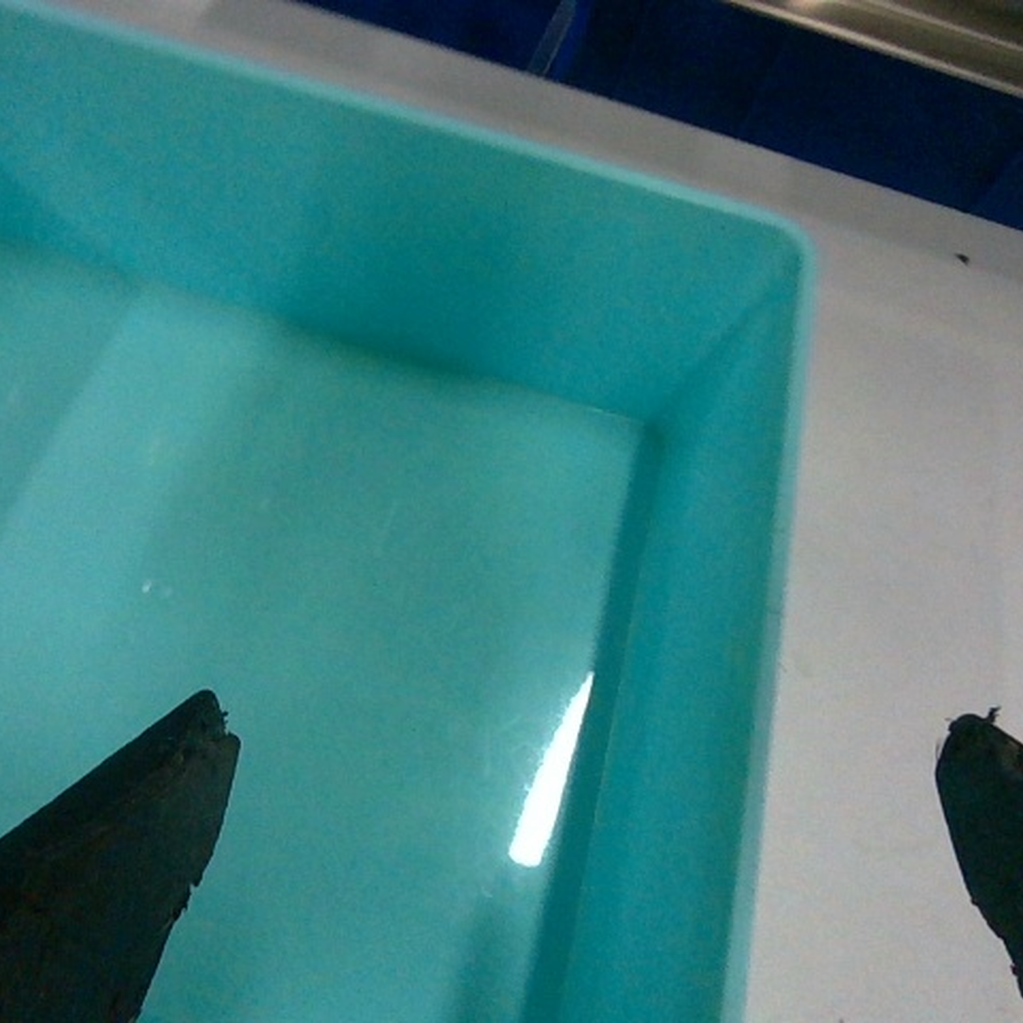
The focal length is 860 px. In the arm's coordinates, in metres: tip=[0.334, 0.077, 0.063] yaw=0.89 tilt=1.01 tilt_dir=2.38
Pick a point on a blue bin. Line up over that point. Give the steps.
Blue bin: at (361, 416)
Spot straight below the gripper: (467, 865)
Error right in the image: about -0.044 m
Error up in the image: about 0.145 m
Image right, in the arm's axes = (cos(yaw), sin(yaw)) = (cos(0.89), sin(0.89)) = (0.629, 0.777)
Image up, in the arm's axes = (-sin(yaw), cos(yaw)) = (-0.777, 0.629)
Move = error right * image right + error up * image up = -0.044 * (0.629, 0.777) + 0.145 * (-0.777, 0.629) = (-0.140, 0.057) m
New position = tip + move = (0.334, 0.077) + (-0.140, 0.057) = (0.194, 0.134) m
Distance to move = sqrt((-0.140)^2 + 0.057^2) = 0.151 m
Lined up already (within 0.02 m)? 0.151 >= 0.02, so no
